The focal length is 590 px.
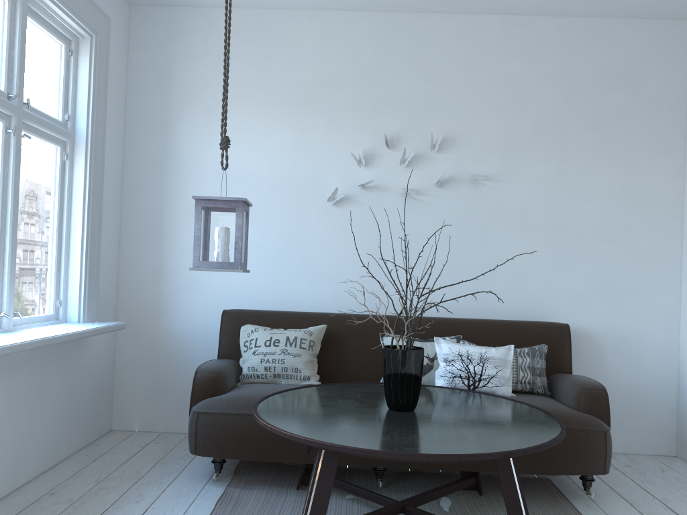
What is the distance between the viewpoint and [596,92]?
3.85m

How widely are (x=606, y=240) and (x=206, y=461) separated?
281cm

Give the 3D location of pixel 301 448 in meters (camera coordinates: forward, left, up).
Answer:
(2.88, 0.20, -0.88)

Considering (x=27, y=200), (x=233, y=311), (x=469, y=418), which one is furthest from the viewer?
(x=233, y=311)

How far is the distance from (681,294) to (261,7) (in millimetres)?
3298

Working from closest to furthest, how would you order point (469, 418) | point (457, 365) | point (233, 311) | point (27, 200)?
point (469, 418)
point (27, 200)
point (457, 365)
point (233, 311)

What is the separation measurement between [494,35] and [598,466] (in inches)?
105

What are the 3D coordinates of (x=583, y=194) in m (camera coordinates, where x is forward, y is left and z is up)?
(3.84, -1.55, 0.48)

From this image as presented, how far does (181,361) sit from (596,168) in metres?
2.97

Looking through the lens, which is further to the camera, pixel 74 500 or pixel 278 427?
pixel 74 500

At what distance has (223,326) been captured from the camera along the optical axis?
366cm

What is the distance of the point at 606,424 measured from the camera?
117 inches

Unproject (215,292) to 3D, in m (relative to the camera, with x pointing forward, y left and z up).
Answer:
(3.90, 0.84, -0.16)

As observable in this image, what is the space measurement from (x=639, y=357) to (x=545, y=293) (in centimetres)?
72

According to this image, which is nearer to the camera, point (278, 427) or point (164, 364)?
point (278, 427)

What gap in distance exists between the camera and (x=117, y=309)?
12.8 feet

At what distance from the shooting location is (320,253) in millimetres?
3885

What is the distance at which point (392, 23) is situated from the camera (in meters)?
3.89

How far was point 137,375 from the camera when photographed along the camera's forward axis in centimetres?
390

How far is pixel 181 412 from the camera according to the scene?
3.89 metres

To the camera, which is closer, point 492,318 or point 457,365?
point 457,365

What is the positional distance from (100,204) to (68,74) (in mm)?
728

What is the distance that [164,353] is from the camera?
3902 millimetres
